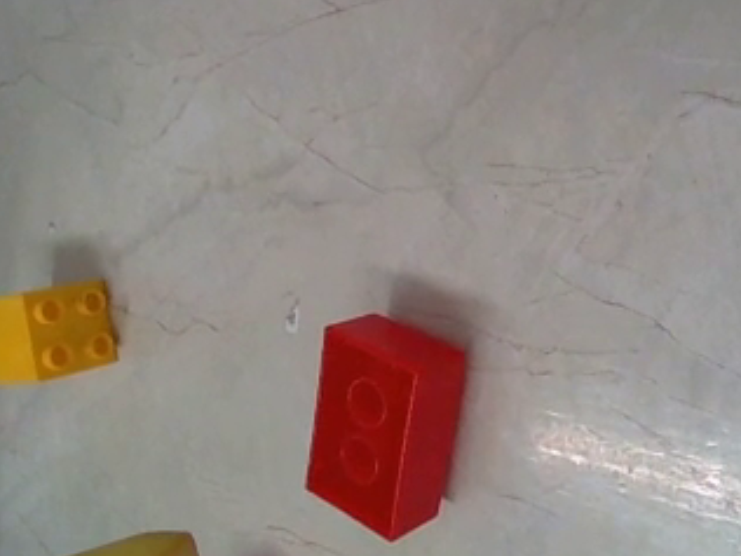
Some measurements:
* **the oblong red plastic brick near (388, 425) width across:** 3.7 centimeters
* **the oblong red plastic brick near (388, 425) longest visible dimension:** 5.3 centimeters
